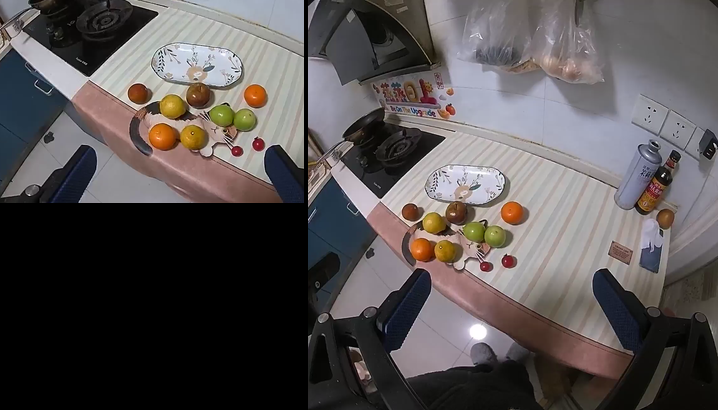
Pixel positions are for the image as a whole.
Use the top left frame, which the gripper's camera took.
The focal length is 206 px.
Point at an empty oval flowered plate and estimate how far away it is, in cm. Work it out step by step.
Position in the image: (197, 65)
Opposite edges: (152, 59), (243, 70)
Size in the image = sqrt((243 - 152)^2 + (70 - 59)^2) = 92 px
Physical size: about 28.6 cm
Distance = focal length * physical size / size in the image = 206 * 28.6 / 92 = 64.0 cm
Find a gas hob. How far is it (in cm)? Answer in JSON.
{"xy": [91, 25], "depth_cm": 78.1}
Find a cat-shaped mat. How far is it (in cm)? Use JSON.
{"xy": [211, 132], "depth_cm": 51.5}
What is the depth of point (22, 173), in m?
1.15
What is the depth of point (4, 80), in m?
0.89
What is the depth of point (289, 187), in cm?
8.2
